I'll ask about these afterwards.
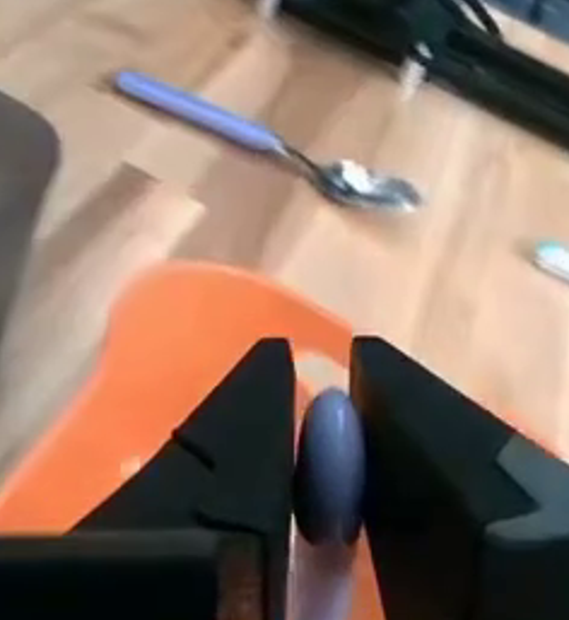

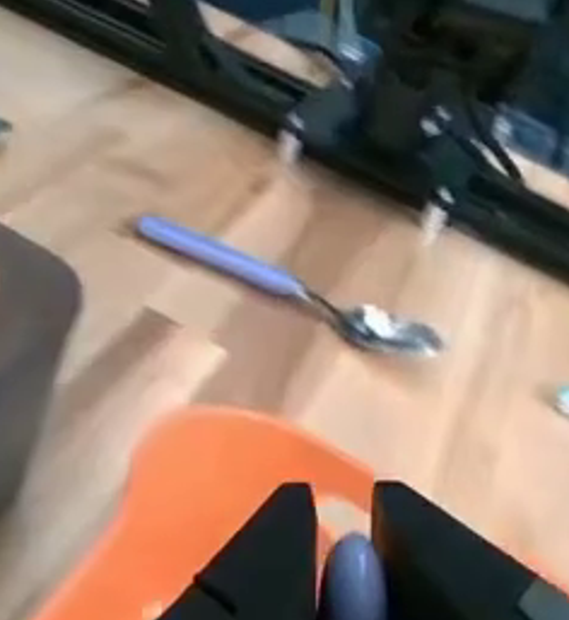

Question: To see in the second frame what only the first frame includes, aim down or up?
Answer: Down

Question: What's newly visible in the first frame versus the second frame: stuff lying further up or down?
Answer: Down

